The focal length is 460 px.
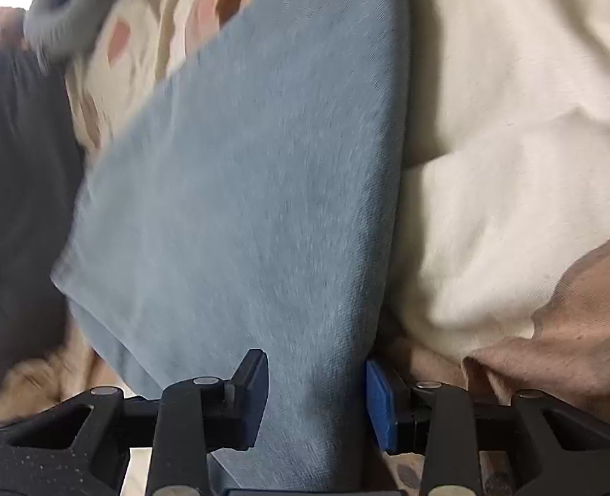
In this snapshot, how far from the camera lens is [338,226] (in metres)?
0.179

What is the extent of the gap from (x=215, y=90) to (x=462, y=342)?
0.818ft

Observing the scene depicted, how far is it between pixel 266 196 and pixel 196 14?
33.5 cm

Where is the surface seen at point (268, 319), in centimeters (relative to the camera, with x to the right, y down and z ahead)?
(-1.6, 3.2, 20.5)

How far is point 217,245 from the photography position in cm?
26.7

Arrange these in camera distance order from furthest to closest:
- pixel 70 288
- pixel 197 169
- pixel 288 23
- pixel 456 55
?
pixel 70 288 > pixel 197 169 > pixel 288 23 > pixel 456 55

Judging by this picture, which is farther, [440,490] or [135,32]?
[135,32]

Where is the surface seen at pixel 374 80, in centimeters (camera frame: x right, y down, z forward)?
(2.8, -6.8, 18.0)

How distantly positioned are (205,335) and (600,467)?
22.3 centimetres

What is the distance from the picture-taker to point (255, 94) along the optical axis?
265 mm

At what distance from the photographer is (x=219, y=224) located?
271 millimetres

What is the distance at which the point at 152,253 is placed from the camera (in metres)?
0.365

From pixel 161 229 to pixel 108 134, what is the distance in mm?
418

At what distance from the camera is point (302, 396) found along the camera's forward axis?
0.522 ft

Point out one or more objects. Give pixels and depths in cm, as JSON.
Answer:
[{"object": "cream patterned bedsheet", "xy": [607, 76], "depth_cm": 10.9}]

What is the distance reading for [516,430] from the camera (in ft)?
0.252

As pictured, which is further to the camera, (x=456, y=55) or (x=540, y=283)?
(x=456, y=55)

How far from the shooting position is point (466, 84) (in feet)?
0.530
